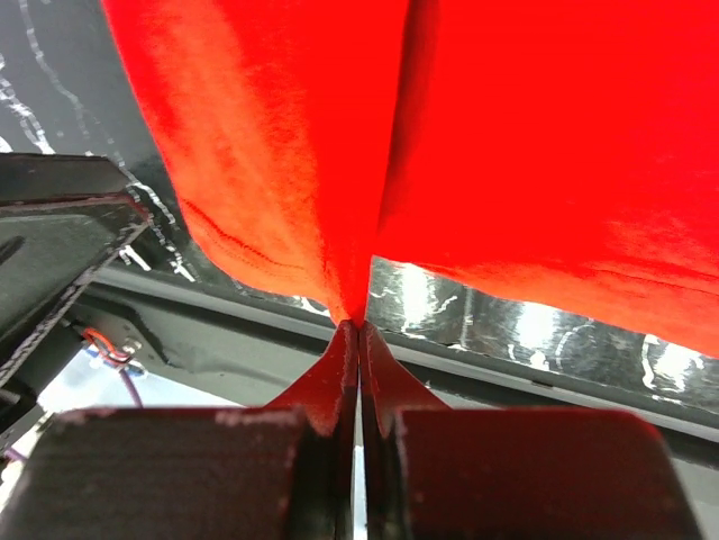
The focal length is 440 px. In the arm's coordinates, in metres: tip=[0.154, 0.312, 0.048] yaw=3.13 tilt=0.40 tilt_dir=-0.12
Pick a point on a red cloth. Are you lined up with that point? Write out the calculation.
Red cloth: pixel (520, 149)
Spot straight below the gripper: (392, 267)
Gap right in the image ≈ 0.033 m
Gap up in the image ≈ 0.057 m
Image right, in the arm's axes = (cos(yaw), sin(yaw)) = (cos(3.13), sin(3.13)) = (-1.000, 0.012)
Image up, in the arm's axes = (-sin(yaw), cos(yaw)) = (-0.012, -1.000)
Move = gap right · image right + gap up · image up = 0.033 · (-1.000, 0.012) + 0.057 · (-0.012, -1.000) = (-0.034, -0.057) m
Goal = tip + move = (0.154, 0.312) + (-0.034, -0.057) = (0.120, 0.255) m
Length of the move = √((-0.034)² + (-0.057)²) = 0.066 m
Lined up (within 0.02 m)? 0.066 ≥ 0.02, so no
